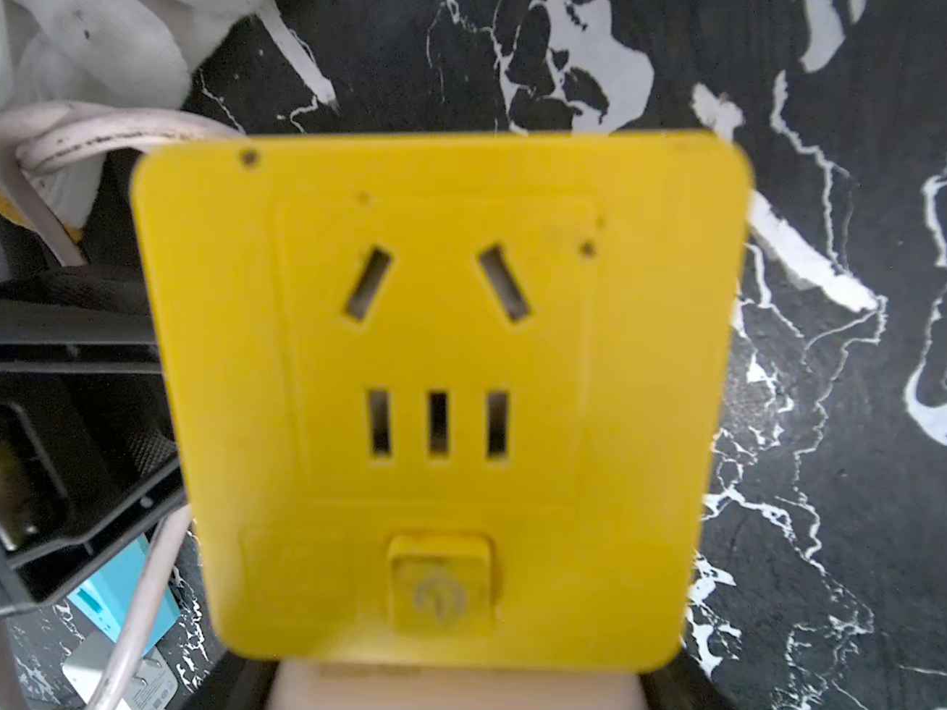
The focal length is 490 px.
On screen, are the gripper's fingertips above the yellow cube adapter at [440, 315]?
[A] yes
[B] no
B
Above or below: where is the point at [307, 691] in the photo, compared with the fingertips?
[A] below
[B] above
A
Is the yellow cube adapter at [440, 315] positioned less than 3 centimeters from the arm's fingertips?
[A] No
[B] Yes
A
